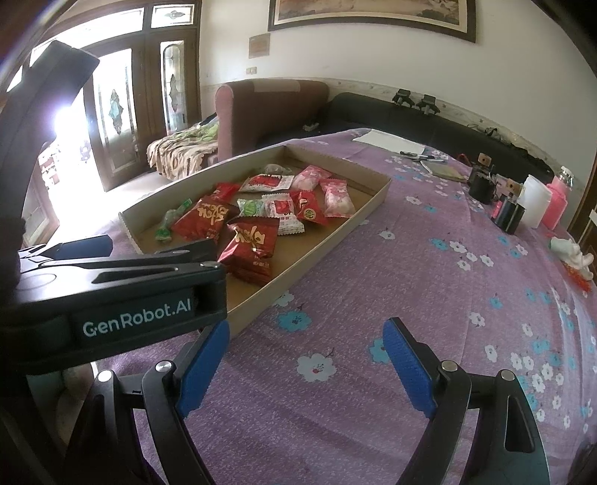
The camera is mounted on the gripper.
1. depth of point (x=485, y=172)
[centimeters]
38.0 centimeters
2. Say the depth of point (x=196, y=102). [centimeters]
248.2 centimeters
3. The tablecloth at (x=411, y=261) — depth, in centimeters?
23.0 centimeters
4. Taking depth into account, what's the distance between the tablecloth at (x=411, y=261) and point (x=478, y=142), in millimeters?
1496 millimeters
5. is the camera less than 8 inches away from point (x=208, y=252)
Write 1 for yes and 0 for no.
1
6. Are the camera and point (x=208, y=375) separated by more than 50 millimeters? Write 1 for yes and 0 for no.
1
